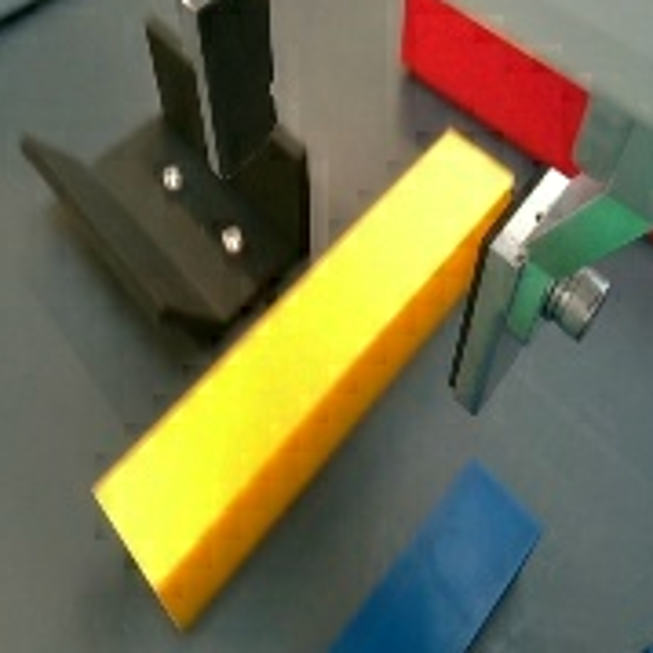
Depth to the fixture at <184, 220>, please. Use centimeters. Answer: 29.5
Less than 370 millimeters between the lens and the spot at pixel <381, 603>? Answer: Yep
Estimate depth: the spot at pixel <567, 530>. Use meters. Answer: 0.221
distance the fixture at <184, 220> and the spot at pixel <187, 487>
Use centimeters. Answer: 13.4
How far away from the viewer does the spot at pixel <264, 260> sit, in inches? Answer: 11.1
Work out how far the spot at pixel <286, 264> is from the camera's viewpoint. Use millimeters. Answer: 283
